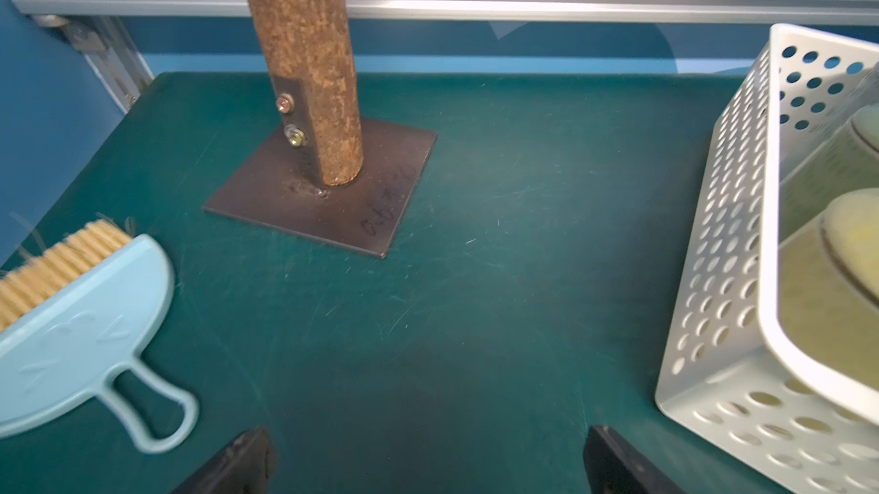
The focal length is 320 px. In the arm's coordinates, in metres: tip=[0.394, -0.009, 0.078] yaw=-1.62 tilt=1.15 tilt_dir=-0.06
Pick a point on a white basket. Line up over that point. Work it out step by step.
White basket: pixel (734, 374)
Where the gripper would land: (426, 469)
Offset right in the picture: about 0.116 m
Offset up in the picture: about 0.022 m
Picture right, in the arm's axes = (cos(yaw), sin(yaw)) = (cos(-1.62), sin(-1.62)) = (-0.049, -0.999)
Picture up, in the arm's axes = (-sin(yaw), cos(yaw)) = (0.999, -0.049)
Move = offset right * picture right + offset up * picture up = 0.116 * (-0.049, -0.999) + 0.022 * (0.999, -0.049) = (0.016, -0.117) m
New position = tip + move = (0.394, -0.009) + (0.016, -0.117) = (0.410, -0.126) m
Distance to move = sqrt(0.016^2 + (-0.117)^2) = 0.118 m
Lined up already (within 0.02 m)? 0.118 >= 0.02, so no
